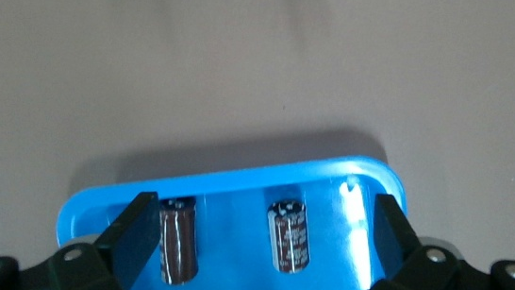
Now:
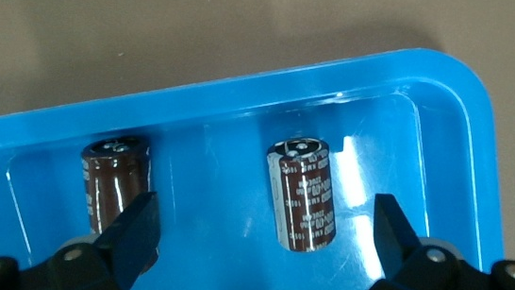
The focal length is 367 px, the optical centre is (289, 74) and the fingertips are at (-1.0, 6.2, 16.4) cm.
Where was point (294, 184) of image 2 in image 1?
[283, 232]
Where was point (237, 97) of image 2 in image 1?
[249, 180]
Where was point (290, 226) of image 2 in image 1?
[280, 257]
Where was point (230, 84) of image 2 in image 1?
[245, 172]
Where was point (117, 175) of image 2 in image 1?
[177, 222]
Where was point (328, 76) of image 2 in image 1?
[306, 170]
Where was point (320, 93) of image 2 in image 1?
[301, 179]
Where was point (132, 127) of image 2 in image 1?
[186, 195]
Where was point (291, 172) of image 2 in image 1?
[281, 225]
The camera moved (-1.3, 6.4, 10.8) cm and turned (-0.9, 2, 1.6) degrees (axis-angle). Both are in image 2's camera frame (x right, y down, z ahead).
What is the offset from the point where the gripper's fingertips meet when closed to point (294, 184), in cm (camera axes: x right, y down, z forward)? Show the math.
Match in image 1: (283, 232)
Lens distortion: small
Without the rotation = (283, 232) rotated by (0.9, -2, -1.6) degrees = (275, 226)
Parallax in y = 226 − 184 = 42 px
Pixels from centre = 226 − 74 = 152 px
Depth = (focal length × move down − pixels from centre × move ahead) / parallax = (367 × 6.4 − 152 × 10.8) / 42 = (2348.8 − 1641.6) / 42 = 707.2 / 42 = 16.8 cm
Right of the camera = (x − centre x) × depth / focal length = (294 − 289) × 16.8 / 367 = 0.2 cm
Down from the camera = (y − centre y) × depth / focal length = (184 − 74) × 16.8 / 367 = 5.0 cm
From the fingertips = (right, down, depth) − fingertips = (0.2, 5.0, 16.8) − (-1.0, 6.2, 16.4) = (1.2, -1.2, 0.4) cm
Between the fingers? maybe
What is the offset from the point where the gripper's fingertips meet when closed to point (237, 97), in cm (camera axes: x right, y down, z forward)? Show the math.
Match in image 1: (249, 180)
Lens distortion: small
Without the rotation = (249, 180) rotated by (0.9, -2, -1.6) degrees = (239, 175)
Parallax in y = 175 − 97 = 78 px
Pixels from centre = 175 − 74 = 101 px
Depth = (focal length × move down − pixels from centre × move ahead) / parallax = (367 × 6.4 − 101 × 10.8) / 78 = (2348.8 − 1090.8) / 78 = 1258 / 78 = 16.1 cm
Right of the camera = (x − centre x) × depth / focal length = (237 − 289) × 16.1 / 367 = -2.3 cm
Down from the camera = (y − centre y) × depth / focal length = (97 − 74) × 16.1 / 367 = 1.0 cm
From the fingertips = (right, down, depth) − fingertips = (-2.3, 1.0, 16.1) − (-1.0, 6.2, 16.4) = (-1.3, -5.2, -0.3) cm
Between the fingers? no
